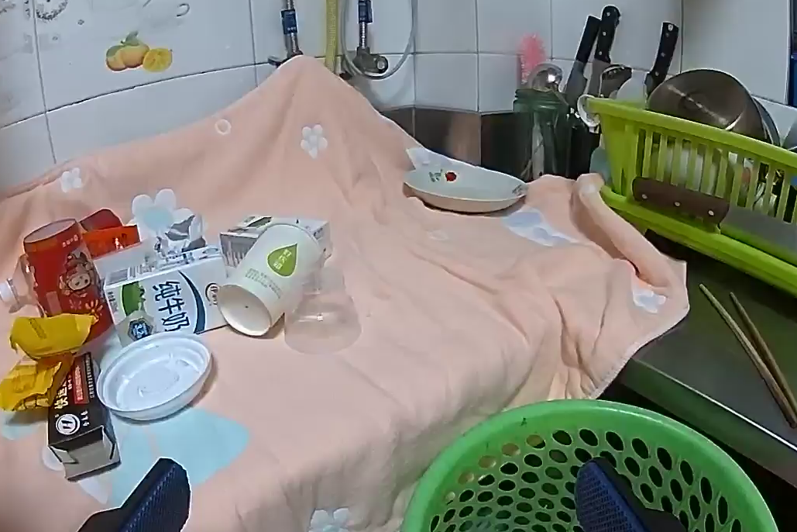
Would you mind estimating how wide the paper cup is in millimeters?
To fit around the paper cup, the fingers should spread 56 mm.
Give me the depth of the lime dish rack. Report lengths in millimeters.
The depth of the lime dish rack is 364 mm.
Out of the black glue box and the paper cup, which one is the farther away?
Of the pair the black glue box and the paper cup, the one farther out is the paper cup.
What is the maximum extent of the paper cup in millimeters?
The object referred to as the paper cup is roughly 102 mm long.
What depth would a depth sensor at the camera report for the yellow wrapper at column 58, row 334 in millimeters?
In this image, the depth of the yellow wrapper at column 58, row 334 is roughly 309 mm.
